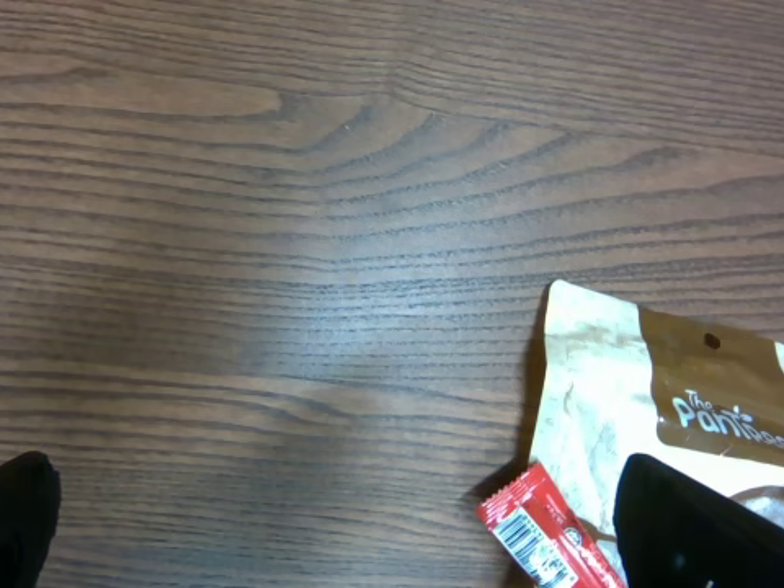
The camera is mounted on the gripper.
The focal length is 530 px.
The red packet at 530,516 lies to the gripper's right.
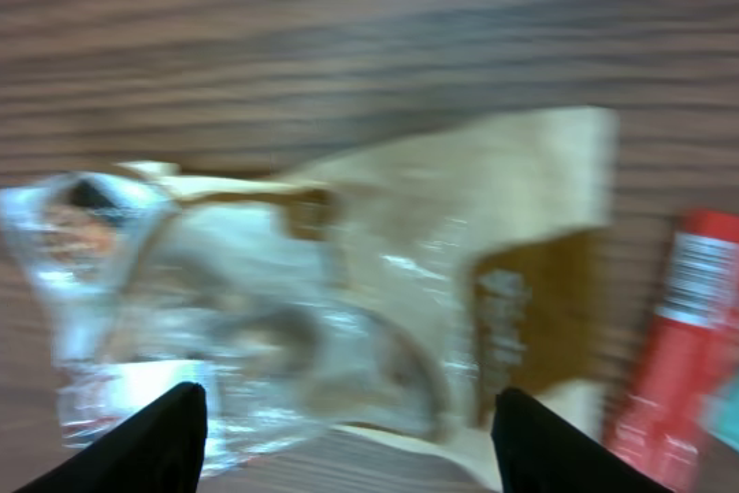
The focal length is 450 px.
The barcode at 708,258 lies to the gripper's right.
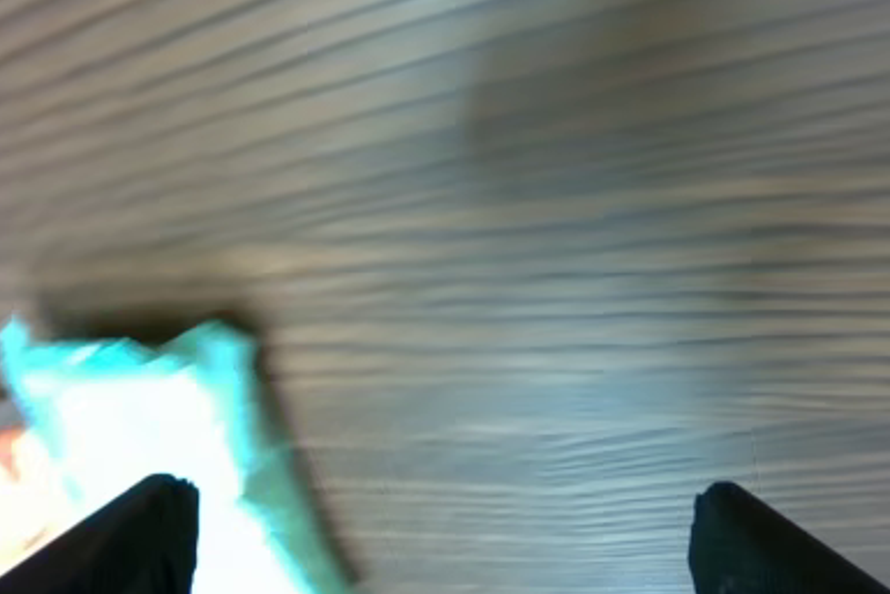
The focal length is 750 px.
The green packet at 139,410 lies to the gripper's left.
